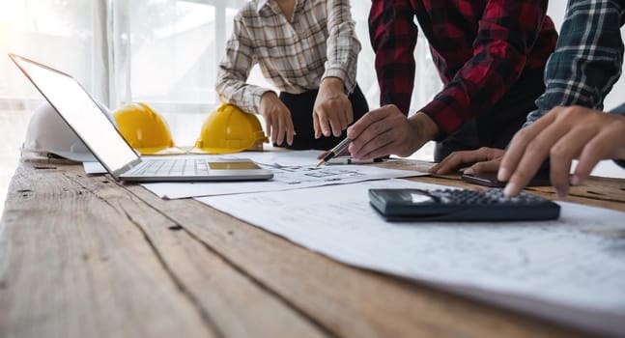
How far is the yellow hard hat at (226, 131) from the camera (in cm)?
135.3
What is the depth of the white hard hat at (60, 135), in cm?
96.4
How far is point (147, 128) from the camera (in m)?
1.309
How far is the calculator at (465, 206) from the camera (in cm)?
34.2
